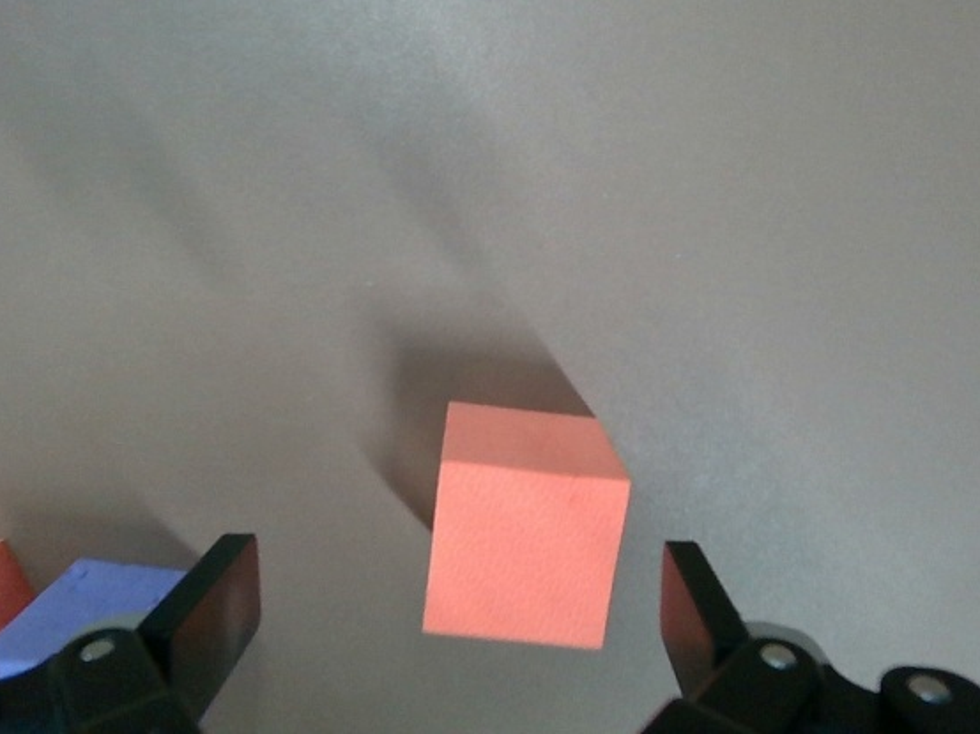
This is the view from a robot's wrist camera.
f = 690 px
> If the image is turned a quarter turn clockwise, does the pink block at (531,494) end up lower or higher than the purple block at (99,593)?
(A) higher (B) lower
(B) lower
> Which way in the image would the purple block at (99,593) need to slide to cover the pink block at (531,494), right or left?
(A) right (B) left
(A) right
